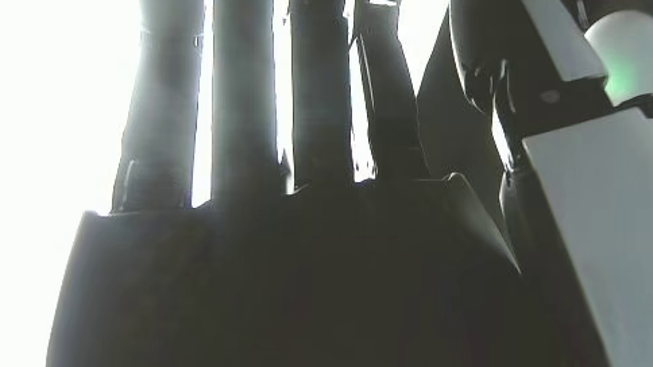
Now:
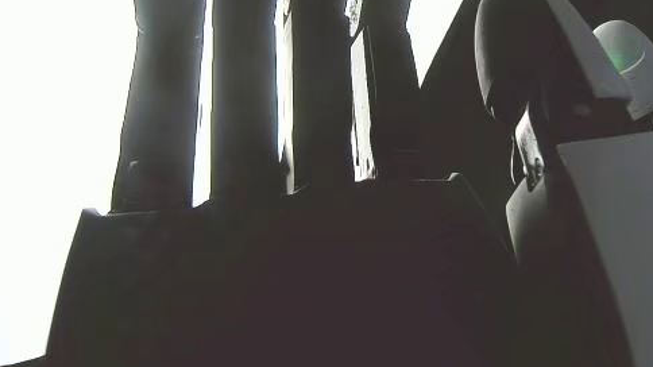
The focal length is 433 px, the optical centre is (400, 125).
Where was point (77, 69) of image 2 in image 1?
[22, 242]
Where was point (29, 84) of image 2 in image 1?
out of view
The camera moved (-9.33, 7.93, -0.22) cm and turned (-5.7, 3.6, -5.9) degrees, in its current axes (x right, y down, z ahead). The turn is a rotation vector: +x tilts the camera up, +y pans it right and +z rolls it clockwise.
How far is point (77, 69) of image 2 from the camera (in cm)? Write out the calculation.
Match in image 1: (22, 242)
Lens distortion: too large to triangulate
Estimated depth ≈ 34.8 cm
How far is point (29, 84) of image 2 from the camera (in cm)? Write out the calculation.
Match in image 1: out of view, so can't triangulate
Estimated depth ≈ 33.3 cm
